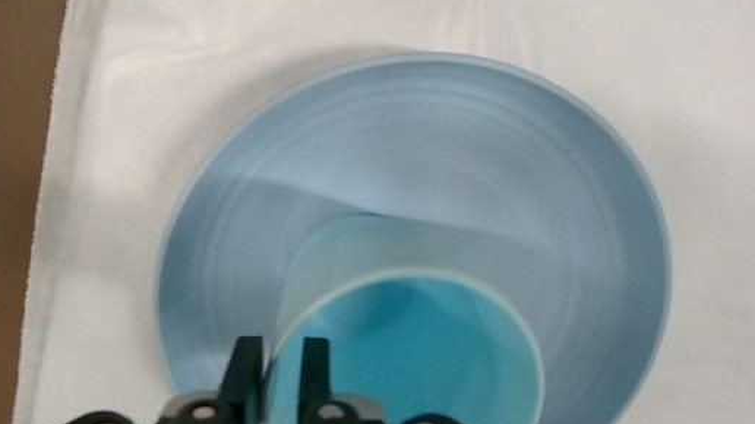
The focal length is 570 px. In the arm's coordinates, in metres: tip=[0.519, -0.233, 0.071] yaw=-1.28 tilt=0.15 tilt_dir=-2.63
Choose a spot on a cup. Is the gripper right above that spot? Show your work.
Cup: pixel (422, 372)
Where the gripper would land: (280, 393)
Offset right in the picture ≈ 0.050 m
Offset up in the picture ≈ -0.016 m (measured in the arm's xy plane; from this camera angle, the point appears above the landing spot)
Picture right, in the arm's axes = (cos(yaw), sin(yaw)) = (cos(-1.28), sin(-1.28)) = (0.287, -0.958)
Picture up, in the arm's axes = (-sin(yaw), cos(yaw)) = (0.958, 0.287)
Move = offset right * picture right + offset up * picture up = 0.050 * (0.287, -0.958) + (-0.016) * (0.958, 0.287) = (-0.001, -0.052) m
Goal = tip + move = (0.519, -0.233) + (-0.001, -0.052) = (0.518, -0.285) m
Length of the move = sqrt((-0.001)^2 + (-0.052)^2) = 0.052 m
Lined up (within 0.02 m)? 0.052 >= 0.02, so no
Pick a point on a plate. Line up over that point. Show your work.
Plate: pixel (460, 151)
Where the gripper would land: (280, 393)
Offset right in the picture ≈ 0.071 m
Offset up in the picture ≈ 0.056 m
Picture right, in the arm's axes = (cos(yaw), sin(yaw)) = (cos(-1.28), sin(-1.28)) = (0.287, -0.958)
Picture up, in the arm's axes = (-sin(yaw), cos(yaw)) = (0.958, 0.287)
Move = offset right * picture right + offset up * picture up = 0.071 * (0.287, -0.958) + 0.056 * (0.958, 0.287) = (0.074, -0.052) m
Goal = tip + move = (0.519, -0.233) + (0.074, -0.052) = (0.593, -0.285) m
Length of the move = sqrt(0.074^2 + (-0.052)^2) = 0.090 m
Lined up to begin with (within 0.02 m)? 0.090 >= 0.02, so no
